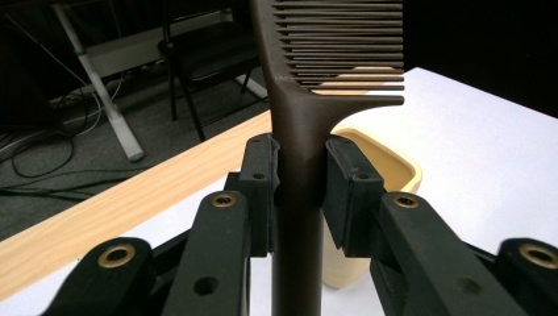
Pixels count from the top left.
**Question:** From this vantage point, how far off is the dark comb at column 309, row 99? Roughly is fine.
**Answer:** 4 inches.

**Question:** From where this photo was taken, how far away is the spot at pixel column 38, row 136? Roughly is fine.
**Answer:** 57 inches.

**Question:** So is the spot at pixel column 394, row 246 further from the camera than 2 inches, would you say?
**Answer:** Yes.

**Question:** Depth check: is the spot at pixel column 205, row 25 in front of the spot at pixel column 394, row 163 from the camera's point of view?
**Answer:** No.

